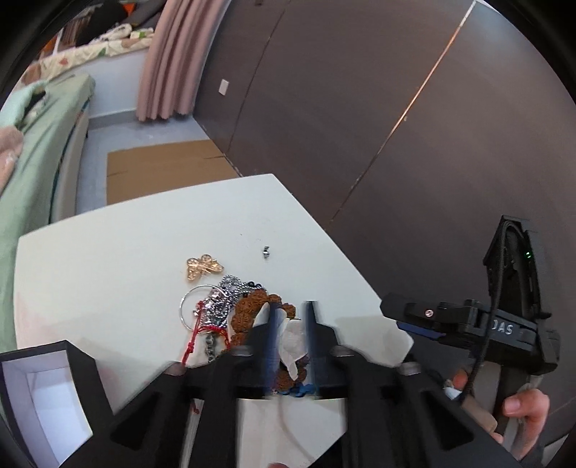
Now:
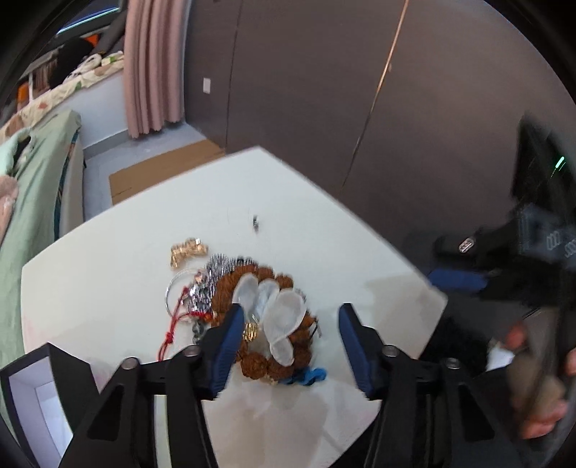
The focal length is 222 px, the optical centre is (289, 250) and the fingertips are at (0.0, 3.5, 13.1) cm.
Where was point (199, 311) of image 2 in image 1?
[214, 326]
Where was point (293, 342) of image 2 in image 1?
[297, 363]
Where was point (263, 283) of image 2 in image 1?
[274, 309]
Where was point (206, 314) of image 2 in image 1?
[221, 329]
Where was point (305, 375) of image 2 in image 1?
[299, 388]
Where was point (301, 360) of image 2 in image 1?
[300, 377]
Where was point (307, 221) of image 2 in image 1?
[309, 258]
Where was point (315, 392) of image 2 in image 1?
[305, 404]
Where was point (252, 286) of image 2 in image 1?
[267, 312]
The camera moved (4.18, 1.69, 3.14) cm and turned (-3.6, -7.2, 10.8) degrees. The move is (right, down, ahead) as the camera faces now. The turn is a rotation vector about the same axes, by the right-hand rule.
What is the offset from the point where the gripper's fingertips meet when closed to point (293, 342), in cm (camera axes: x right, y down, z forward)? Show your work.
Match in image 1: (297, 363)
Lens distortion: small
Without the rotation = (297, 363) rotated by (3.6, 7.2, -10.8) degrees = (344, 342)
Parallax in x = 344 − 293 = 51 px
Pixels from centre = 344 − 289 = 55 px
Depth = (focal length × move right − pixels from centre × move ahead) / parallax = (222 × 4.18 − 55 × 3.14) / 51 = (927.96 − 172.7) / 51 = 755.26 / 51 = 14.8 cm
Right of the camera ≈ 0.3 cm
Down from the camera ≈ 6.6 cm
From the fingertips = (right, down, depth) − fingertips = (0.3, 6.6, 14.8) − (0.0, 3.5, 13.1) = (0.3, 3.1, 1.7) cm
Between the fingers? no
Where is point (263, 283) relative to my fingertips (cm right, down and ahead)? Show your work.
Match in image 1: (274, 309)
Lens distortion: small
Without the rotation = (274, 309) rotated by (3.6, 7.2, -10.8) degrees = (312, 294)
Parallax in x = 312 − 263 = 49 px
Pixels from centre = 312 − 289 = 23 px
Depth = (focal length × move right − pixels from centre × move ahead) / parallax = (222 × 4.18 − 23 × 3.14) / 49 = (927.96 − 72.22) / 49 = 855.74 / 49 = 17.5 cm
Right of the camera = (x − centre x) × depth / focal length = (263 − 289) × 17.5 / 222 = -2.0 cm
Down from the camera = (y − centre y) × depth / focal length = (283 − 250) × 17.5 / 222 = 2.6 cm
From the fingertips = (right, down, depth) − fingertips = (-2.0, 2.6, 17.5) − (0.0, 3.5, 13.1) = (-2.0, -0.9, 4.4) cm
Between the fingers? no
